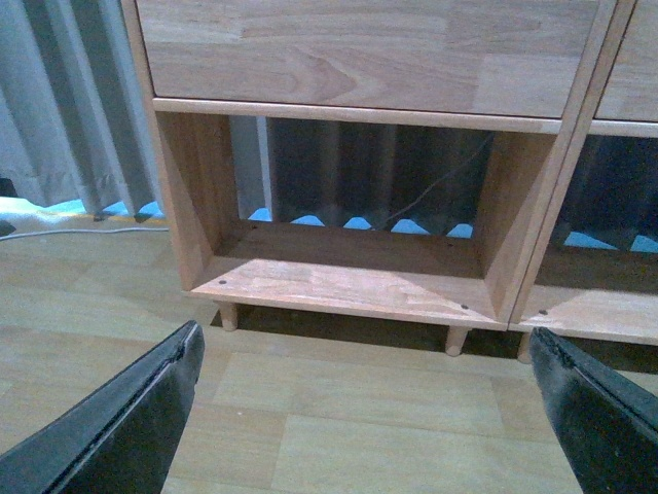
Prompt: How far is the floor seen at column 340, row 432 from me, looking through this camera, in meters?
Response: ~0.671 meters

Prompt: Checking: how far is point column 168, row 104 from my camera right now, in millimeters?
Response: ~534 millimeters

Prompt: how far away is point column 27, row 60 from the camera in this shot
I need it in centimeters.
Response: ~94.5 centimeters

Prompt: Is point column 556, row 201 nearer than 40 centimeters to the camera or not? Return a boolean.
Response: false

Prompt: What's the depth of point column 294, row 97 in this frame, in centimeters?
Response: ~50.6 centimeters

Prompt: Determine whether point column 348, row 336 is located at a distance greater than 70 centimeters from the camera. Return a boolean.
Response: true

